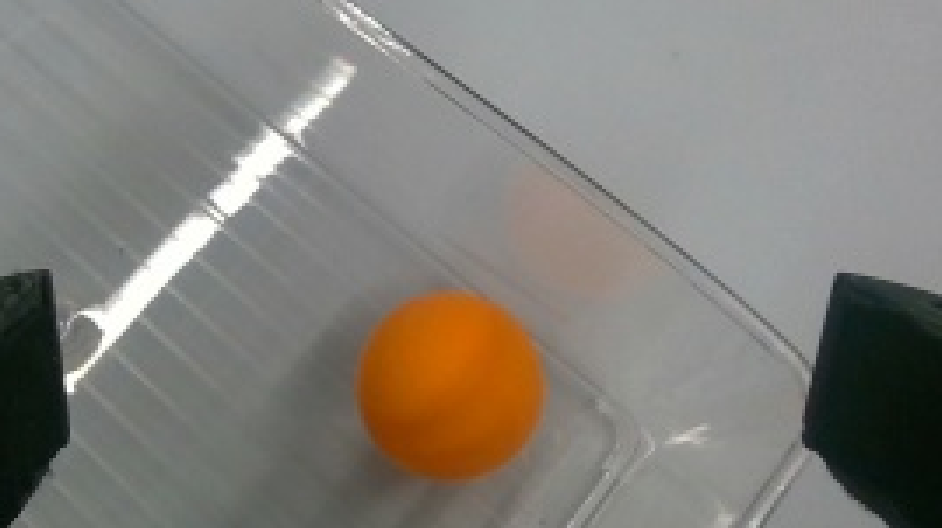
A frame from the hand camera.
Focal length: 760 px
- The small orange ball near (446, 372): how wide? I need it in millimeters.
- My estimate is 37mm.
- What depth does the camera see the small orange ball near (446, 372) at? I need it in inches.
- Looks like 5.9in.
